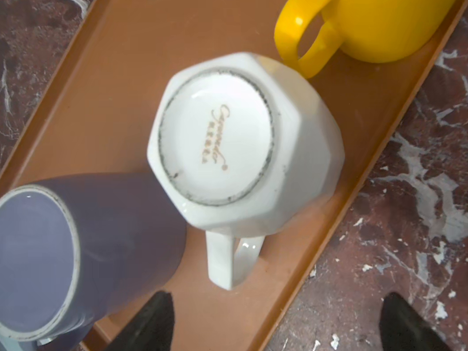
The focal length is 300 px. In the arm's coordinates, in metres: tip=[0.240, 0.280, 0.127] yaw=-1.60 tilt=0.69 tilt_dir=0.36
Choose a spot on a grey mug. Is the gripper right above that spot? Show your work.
Grey mug: pixel (80, 242)
Spot straight below the gripper: (317, 245)
Offset right in the image ≈ -0.106 m
Offset up in the image ≈ 0.010 m
Image right, in the arm's axes = (cos(yaw), sin(yaw)) = (cos(-1.60), sin(-1.60)) = (-0.029, -1.000)
Image up, in the arm's axes = (-sin(yaw), cos(yaw)) = (1.000, -0.029)
Move = offset right × image right + offset up × image up = -0.106 × (-0.029, -1.000) + 0.010 × (1.000, -0.029) = (0.013, 0.106) m
Target = tip + move = (0.240, 0.280) + (0.013, 0.106) = (0.253, 0.386) m
Length of the move = √(0.013² + 0.106²) = 0.107 m
Lined up (within 0.02 m)? 0.107 ≥ 0.02, so no
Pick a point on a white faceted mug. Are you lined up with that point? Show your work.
White faceted mug: pixel (246, 155)
Spot straight below the gripper: (317, 245)
Offset right in the image ≈ -0.008 m
Offset up in the image ≈ 0.046 m
Image right, in the arm's axes = (cos(yaw), sin(yaw)) = (cos(-1.60), sin(-1.60)) = (-0.029, -1.000)
Image up, in the arm's axes = (-sin(yaw), cos(yaw)) = (1.000, -0.029)
Move = offset right × image right + offset up × image up = -0.008 × (-0.029, -1.000) + 0.046 × (1.000, -0.029) = (0.046, 0.007) m
Target = tip + move = (0.240, 0.280) + (0.046, 0.007) = (0.286, 0.287) m
Length of the move = √(0.046² + 0.007²) = 0.047 m
Lined up (within 0.02 m)? 0.047 ≥ 0.02, so no
